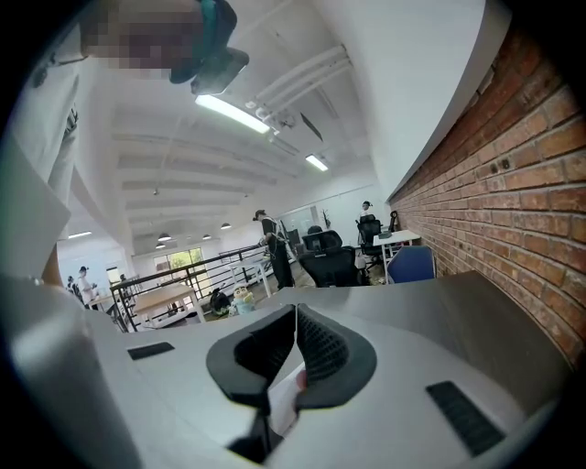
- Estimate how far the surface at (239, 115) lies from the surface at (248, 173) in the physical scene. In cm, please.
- They're about 343.8 cm apart.
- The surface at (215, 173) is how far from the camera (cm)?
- Roughly 384.7 cm.
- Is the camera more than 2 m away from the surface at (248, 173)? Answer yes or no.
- Yes
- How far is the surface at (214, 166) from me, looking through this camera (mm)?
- It's about 3737 mm away.
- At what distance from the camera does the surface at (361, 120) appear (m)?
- 2.463 m, roughly.
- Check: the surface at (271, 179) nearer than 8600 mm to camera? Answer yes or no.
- Yes
